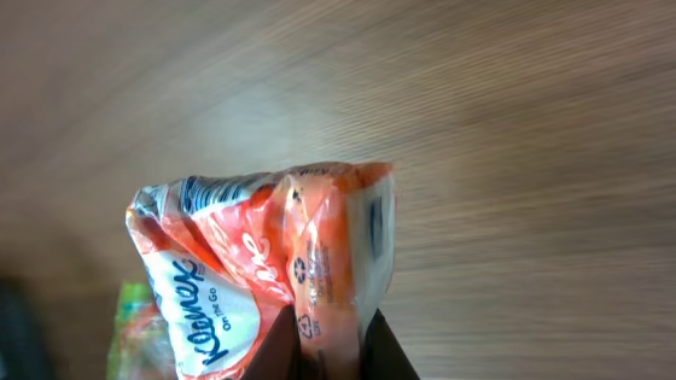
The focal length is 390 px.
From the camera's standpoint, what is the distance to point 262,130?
0.804 feet

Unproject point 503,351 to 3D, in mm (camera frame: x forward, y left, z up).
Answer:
(204, -86, -84)

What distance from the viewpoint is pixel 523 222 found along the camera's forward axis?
189 mm

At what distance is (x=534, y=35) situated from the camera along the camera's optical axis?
173 millimetres

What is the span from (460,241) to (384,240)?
5.18 inches

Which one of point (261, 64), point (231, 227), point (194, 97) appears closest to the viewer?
point (231, 227)

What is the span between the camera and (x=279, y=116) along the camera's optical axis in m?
0.238

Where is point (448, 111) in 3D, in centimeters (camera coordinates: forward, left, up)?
(19.5, -5.5, 3.9)

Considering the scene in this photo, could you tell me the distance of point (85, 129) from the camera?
12.65 inches

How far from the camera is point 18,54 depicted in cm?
34.3

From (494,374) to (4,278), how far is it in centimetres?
50.1

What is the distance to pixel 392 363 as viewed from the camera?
6.5cm

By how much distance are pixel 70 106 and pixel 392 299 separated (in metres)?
0.305

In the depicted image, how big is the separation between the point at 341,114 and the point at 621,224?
14.4cm

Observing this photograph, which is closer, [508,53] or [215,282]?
[215,282]

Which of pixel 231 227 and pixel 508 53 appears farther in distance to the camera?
pixel 508 53

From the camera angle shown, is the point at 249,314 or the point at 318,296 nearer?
the point at 318,296

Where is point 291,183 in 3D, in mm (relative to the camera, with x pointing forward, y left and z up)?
(79, 9, 1)

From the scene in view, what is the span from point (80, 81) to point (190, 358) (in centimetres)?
29.9

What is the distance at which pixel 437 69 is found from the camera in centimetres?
19.4

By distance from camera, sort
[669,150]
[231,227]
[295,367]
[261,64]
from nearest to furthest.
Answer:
[295,367]
[231,227]
[669,150]
[261,64]

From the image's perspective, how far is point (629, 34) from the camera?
159 millimetres

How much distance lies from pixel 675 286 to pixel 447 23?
154 millimetres
